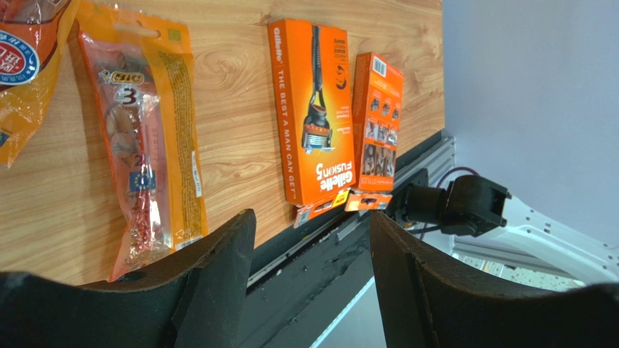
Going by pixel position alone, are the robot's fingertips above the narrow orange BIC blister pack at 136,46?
No.

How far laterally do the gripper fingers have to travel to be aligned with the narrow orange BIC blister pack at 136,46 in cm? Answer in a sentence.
That's 11.4 centimetres left.

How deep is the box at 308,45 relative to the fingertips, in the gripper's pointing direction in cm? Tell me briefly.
Roughly 20.9 centimetres.

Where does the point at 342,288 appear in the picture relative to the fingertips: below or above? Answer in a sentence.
The point at 342,288 appears below the fingertips in the picture.

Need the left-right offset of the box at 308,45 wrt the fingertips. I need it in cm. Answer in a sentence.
I'd say 0.7 centimetres left.

